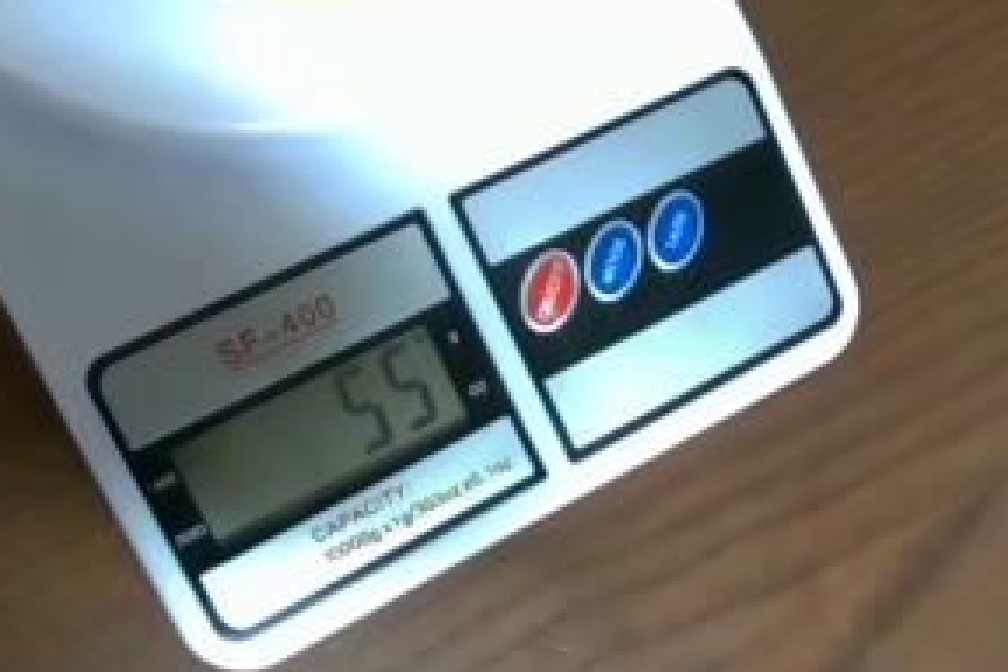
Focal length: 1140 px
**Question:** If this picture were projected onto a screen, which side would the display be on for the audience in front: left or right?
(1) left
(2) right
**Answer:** (1) left

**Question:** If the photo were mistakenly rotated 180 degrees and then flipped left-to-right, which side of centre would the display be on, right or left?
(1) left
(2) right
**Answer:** (1) left

